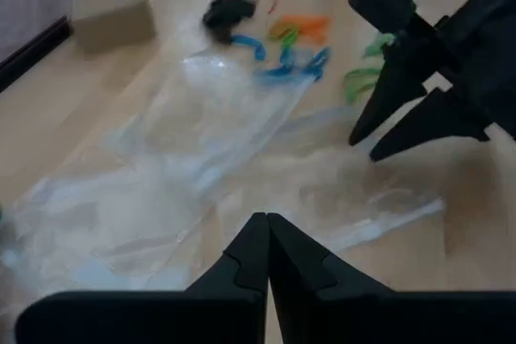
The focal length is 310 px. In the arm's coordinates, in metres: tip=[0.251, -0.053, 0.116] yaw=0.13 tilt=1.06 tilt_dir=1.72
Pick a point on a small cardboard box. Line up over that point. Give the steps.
Small cardboard box: at (113, 23)
Where the gripper would land: (262, 325)
Gap right in the image ≈ -0.185 m
Gap up in the image ≈ 0.367 m
Image right, in the arm's axes = (cos(yaw), sin(yaw)) = (cos(0.13), sin(0.13)) = (0.992, 0.130)
Image up, in the arm's axes = (-sin(yaw), cos(yaw)) = (-0.130, 0.992)
Move = gap right · image right + gap up · image up = -0.185 · (0.992, 0.130) + 0.367 · (-0.130, 0.992) = (-0.231, 0.340) m
New position = tip + move = (0.251, -0.053) + (-0.231, 0.340) = (0.020, 0.287) m
Distance to move = √((-0.231)² + 0.340²) = 0.411 m
Lined up to begin with (within 0.02 m)? 0.411 ≥ 0.02, so no
